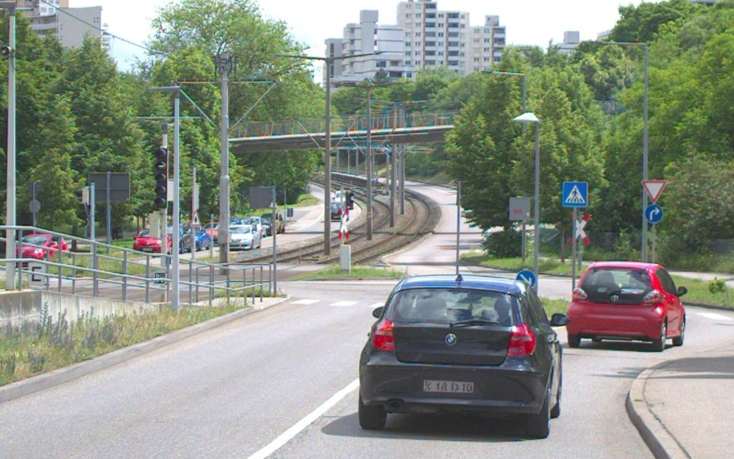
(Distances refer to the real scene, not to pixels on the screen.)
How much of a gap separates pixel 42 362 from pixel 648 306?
13.8 m

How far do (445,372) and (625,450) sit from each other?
1.65 metres

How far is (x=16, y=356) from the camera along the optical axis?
90.6 ft

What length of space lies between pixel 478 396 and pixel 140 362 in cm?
1082

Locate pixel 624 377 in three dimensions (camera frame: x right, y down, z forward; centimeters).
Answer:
(335, 191, 2948)

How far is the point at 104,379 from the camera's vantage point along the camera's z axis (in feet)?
86.2

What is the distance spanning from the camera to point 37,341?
1150 inches

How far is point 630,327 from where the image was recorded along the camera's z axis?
121ft

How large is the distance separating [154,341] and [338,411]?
32.9ft

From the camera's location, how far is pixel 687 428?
2020 cm

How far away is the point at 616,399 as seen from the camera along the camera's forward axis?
25601 millimetres

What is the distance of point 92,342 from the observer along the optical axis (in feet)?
90.9

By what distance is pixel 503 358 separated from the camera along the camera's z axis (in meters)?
19.3

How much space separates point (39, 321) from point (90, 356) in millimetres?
3629

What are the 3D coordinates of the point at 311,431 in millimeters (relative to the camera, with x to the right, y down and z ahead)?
(-495, 1792, 20150)

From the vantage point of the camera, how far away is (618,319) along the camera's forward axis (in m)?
36.8

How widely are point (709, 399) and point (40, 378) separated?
7.16 metres

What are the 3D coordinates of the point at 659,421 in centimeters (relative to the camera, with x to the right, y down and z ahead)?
(278, 181, 2153)
